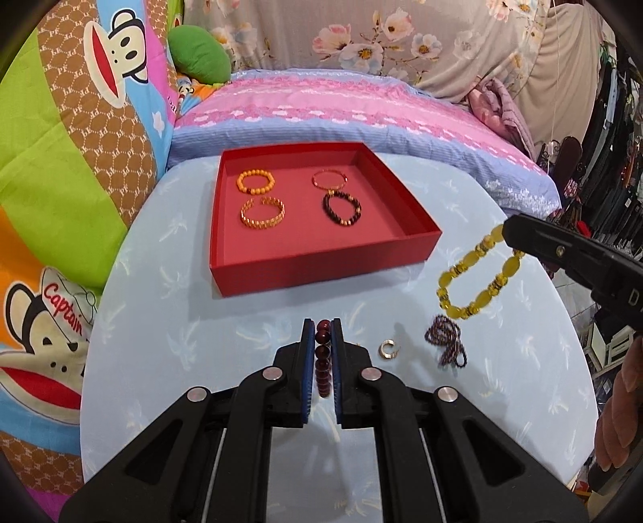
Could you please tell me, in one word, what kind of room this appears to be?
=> Bedroom
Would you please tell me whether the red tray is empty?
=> No, it holds bracelets
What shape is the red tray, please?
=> Rectangular, with raised sides
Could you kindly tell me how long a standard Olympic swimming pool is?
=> 50 metres
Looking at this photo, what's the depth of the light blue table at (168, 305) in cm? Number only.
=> 22.1
